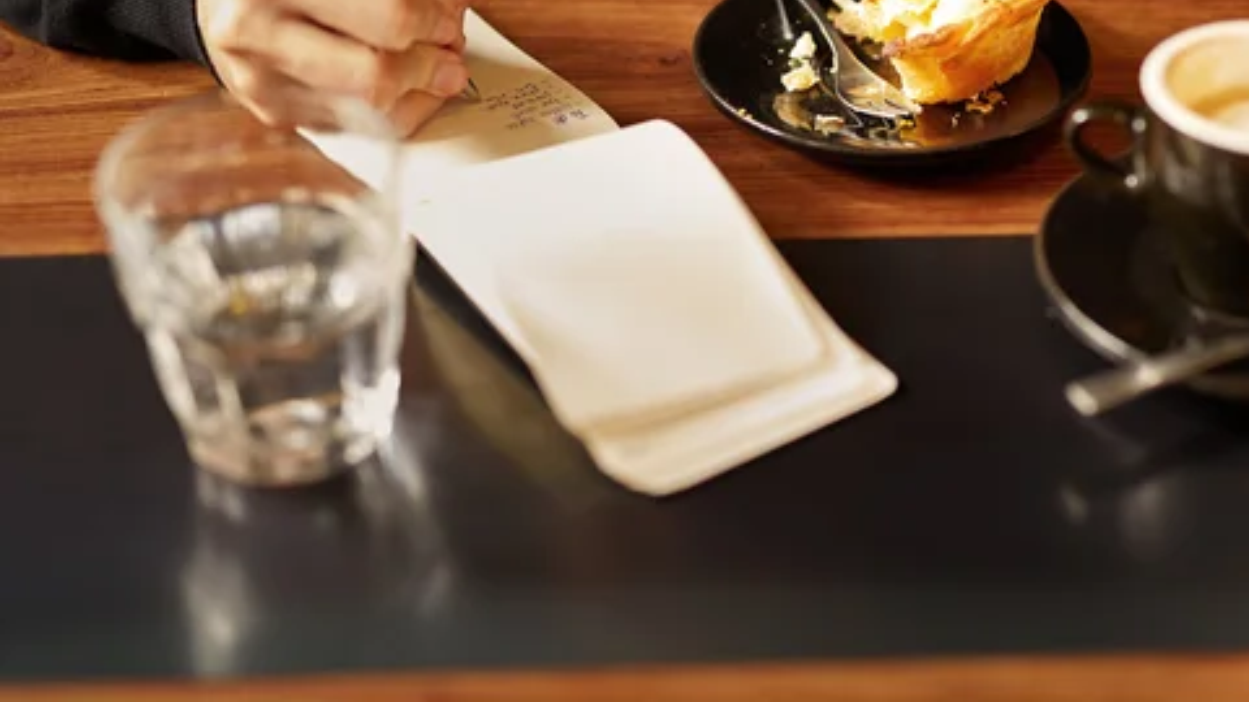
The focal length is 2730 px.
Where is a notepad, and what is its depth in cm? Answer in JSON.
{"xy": [625, 279], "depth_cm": 83.2}
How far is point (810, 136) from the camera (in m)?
0.90
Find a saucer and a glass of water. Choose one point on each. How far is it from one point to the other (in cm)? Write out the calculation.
Saucer: at (1156, 310), depth ≈ 81.3 cm
Glass of water: at (264, 279), depth ≈ 80.9 cm
Gap across the image ≈ 26.5 cm
Depth gap = 81.3 - 80.9 = 0.4 cm
Straight-line distance = √(gap across the image² + depth gap²) = √(26.5² + 0.4²) = 26.5 cm
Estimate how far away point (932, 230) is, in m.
0.88
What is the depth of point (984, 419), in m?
0.79
